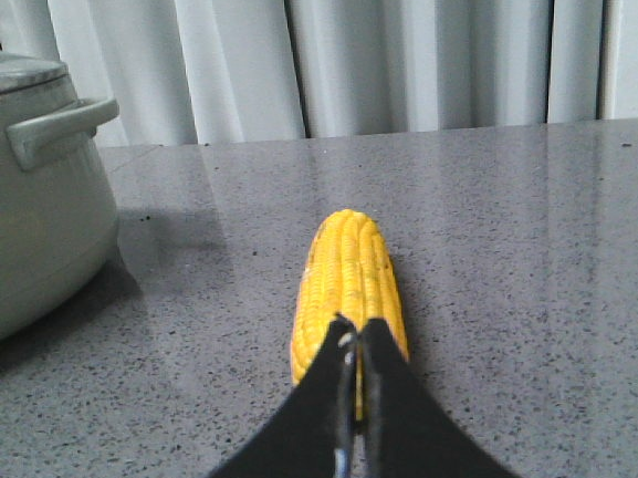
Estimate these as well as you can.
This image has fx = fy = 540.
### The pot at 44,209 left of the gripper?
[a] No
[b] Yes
[b] Yes

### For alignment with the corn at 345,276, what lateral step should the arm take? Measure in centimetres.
Left: 0.5 cm.

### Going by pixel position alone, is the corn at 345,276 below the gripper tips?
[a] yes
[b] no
[b] no

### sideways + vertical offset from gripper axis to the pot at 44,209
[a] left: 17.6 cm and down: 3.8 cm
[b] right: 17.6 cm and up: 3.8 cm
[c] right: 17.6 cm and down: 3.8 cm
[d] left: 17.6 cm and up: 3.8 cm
[a] left: 17.6 cm and down: 3.8 cm

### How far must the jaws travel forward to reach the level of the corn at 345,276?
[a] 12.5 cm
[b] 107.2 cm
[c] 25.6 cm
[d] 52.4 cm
[a] 12.5 cm

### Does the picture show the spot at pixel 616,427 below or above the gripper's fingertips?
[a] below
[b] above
[a] below

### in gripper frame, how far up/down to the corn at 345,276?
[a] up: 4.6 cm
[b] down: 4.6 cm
[b] down: 4.6 cm

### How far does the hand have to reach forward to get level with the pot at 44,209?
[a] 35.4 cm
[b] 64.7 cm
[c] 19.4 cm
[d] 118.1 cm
[c] 19.4 cm

